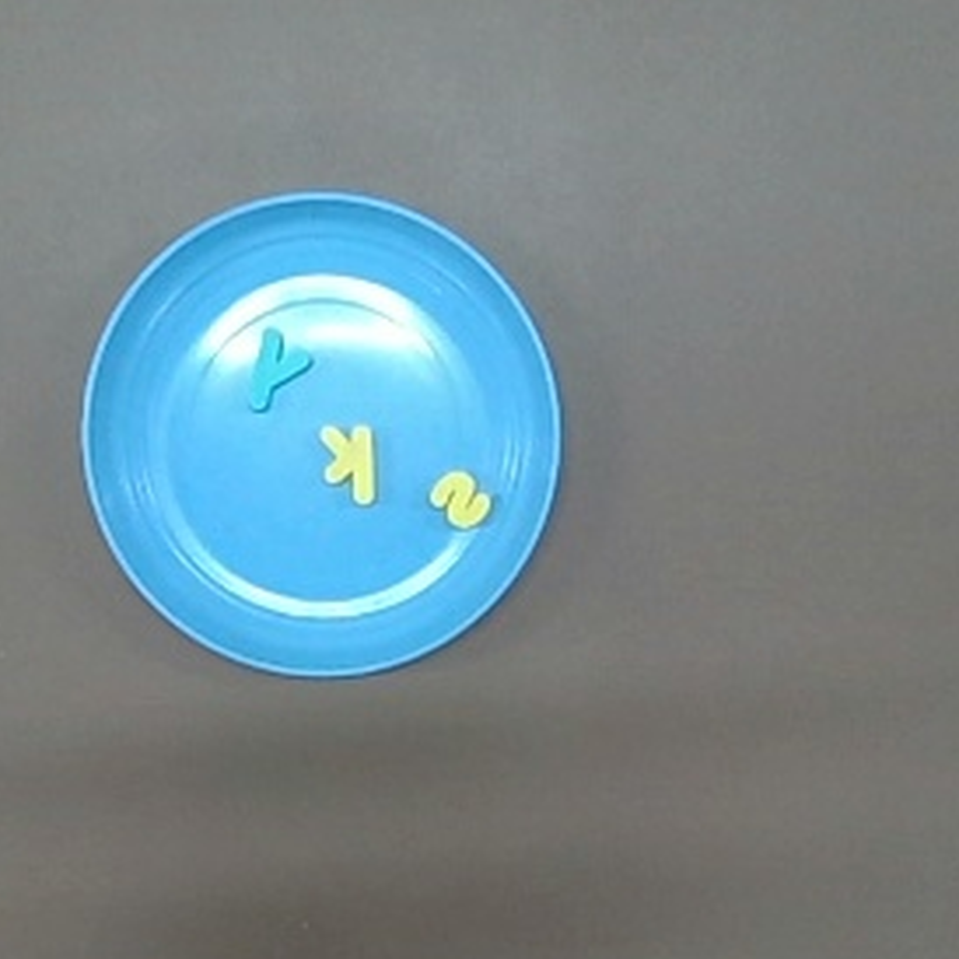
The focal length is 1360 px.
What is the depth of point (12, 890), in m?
0.621
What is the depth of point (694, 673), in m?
0.600
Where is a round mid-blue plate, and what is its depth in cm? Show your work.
Location: (320, 397)
Edges: (320, 194), (320, 673)
Span in pixels = 673 − 194 = 479 px
Actual span ≈ 19.7 cm
Distance from the camera = focal length × actual span / span in pixels = 1360 × 19.7 / 479 = 55.9 cm
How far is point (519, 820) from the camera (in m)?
0.613
